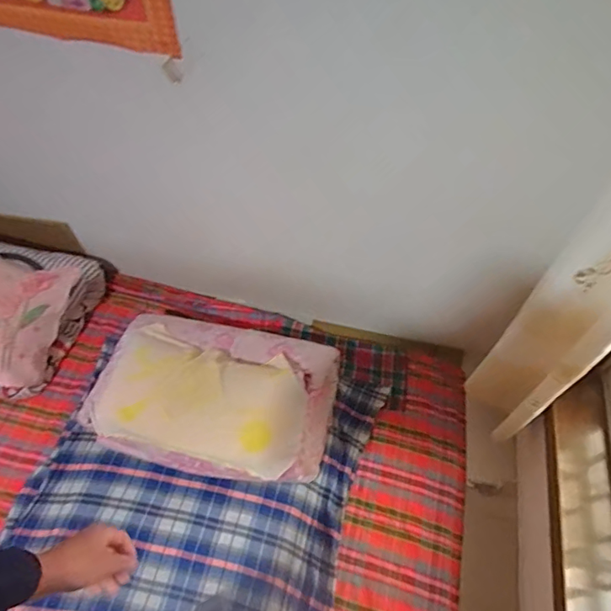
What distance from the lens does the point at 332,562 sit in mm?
1367

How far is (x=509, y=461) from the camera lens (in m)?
1.49

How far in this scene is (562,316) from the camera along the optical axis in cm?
105.6

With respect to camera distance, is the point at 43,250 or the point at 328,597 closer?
the point at 328,597

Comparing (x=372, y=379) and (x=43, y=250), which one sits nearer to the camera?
(x=372, y=379)

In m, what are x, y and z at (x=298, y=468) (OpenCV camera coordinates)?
(-0.020, 0.465, 1.381)

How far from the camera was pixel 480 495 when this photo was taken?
4.969ft

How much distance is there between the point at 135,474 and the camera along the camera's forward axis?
1.55 m

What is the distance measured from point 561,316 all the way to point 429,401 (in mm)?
682

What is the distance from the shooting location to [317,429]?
58.60 inches

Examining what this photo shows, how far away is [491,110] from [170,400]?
1.39m

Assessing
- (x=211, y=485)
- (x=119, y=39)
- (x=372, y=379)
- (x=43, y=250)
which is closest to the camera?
(x=119, y=39)

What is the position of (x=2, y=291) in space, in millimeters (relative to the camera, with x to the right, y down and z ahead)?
(-1019, -47, 1629)

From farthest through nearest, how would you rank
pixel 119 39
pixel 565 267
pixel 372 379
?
1. pixel 372 379
2. pixel 119 39
3. pixel 565 267

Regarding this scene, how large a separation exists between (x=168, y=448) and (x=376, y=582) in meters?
0.70

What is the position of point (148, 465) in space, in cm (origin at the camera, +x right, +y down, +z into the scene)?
(-50.3, 51.4, 154.9)

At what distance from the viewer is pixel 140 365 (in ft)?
4.88

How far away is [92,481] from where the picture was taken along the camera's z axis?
5.100 feet

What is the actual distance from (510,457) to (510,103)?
1.12 m

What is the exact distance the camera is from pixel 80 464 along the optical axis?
1584 millimetres

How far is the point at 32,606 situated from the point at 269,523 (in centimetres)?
67.8

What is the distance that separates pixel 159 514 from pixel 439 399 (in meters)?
0.98

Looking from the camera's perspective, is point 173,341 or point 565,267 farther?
point 173,341
